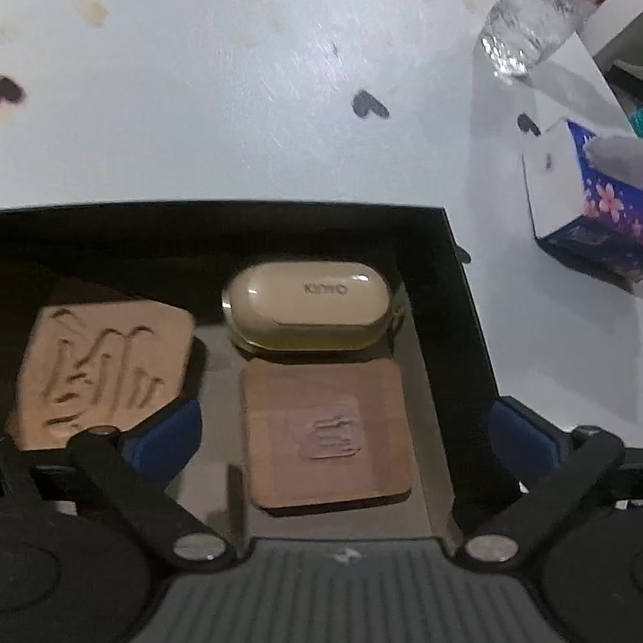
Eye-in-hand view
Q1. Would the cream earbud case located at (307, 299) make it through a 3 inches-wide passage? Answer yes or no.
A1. Yes

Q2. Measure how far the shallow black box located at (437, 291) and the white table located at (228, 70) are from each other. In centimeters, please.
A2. 19 centimeters

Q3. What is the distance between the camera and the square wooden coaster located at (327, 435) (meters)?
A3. 0.20 meters

